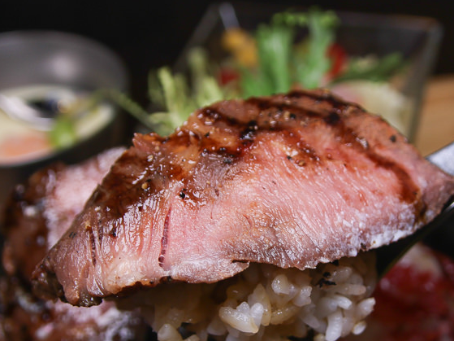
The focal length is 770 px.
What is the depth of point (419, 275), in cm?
18.7
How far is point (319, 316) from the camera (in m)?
0.140
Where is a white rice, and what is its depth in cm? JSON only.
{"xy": [261, 307], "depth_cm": 13.0}
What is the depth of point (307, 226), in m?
0.129
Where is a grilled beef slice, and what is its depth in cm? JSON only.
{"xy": [244, 198], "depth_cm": 12.9}
